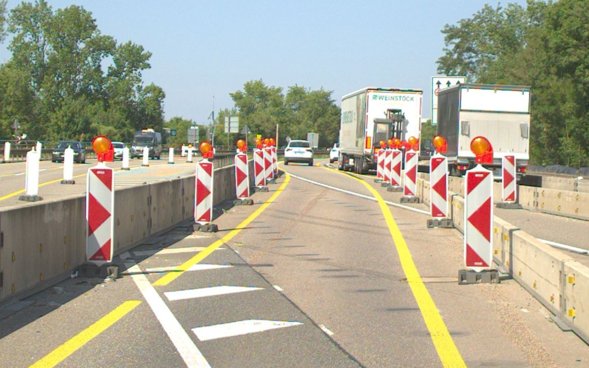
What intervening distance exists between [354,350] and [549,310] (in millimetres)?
3442

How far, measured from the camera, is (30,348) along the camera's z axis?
1315 centimetres

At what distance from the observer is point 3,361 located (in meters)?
12.3

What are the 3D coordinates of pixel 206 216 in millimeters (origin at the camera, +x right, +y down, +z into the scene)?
(-1635, 608, 33593)

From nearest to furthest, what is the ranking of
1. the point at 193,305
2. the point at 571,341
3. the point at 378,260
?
the point at 571,341 → the point at 193,305 → the point at 378,260

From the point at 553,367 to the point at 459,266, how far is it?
382 inches

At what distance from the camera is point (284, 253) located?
1006 inches

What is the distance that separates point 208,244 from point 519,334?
13.1 m

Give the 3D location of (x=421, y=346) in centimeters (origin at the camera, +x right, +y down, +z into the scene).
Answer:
(98, 124, 1386)

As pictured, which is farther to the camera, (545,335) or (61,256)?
(61,256)

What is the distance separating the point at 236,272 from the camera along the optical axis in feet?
70.1

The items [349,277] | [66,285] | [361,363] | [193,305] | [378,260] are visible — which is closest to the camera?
[361,363]

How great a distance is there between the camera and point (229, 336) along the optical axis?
1433 centimetres

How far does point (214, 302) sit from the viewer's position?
1730 cm

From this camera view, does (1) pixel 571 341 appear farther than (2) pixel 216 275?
No

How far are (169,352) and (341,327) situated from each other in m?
2.62

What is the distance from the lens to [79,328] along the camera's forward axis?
14.6m

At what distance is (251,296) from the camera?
18053 mm

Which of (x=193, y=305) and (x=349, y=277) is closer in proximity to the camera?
(x=193, y=305)

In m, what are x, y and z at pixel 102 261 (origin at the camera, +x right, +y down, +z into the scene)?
(-2.08, 0.84, 19.60)

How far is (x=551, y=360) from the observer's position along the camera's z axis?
12897 millimetres

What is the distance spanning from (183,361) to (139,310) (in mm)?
3750

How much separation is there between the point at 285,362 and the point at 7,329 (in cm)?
280
